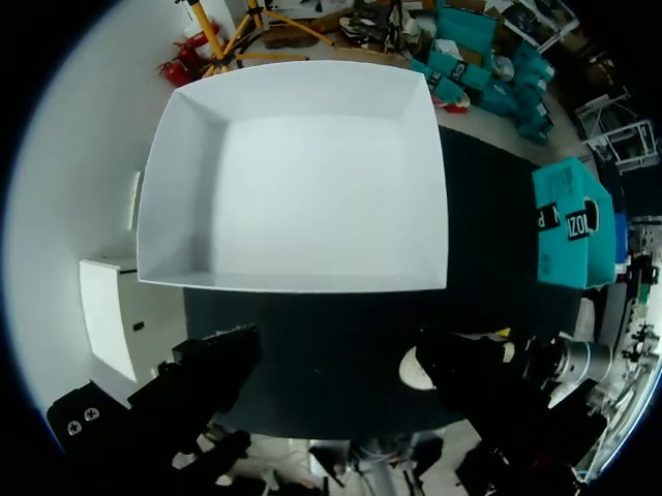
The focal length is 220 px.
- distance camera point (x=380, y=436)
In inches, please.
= 14.2
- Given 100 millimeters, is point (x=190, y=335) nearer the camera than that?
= No.
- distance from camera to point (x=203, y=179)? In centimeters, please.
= 33.2
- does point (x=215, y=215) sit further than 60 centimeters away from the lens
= No.
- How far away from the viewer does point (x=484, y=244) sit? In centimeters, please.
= 36.2
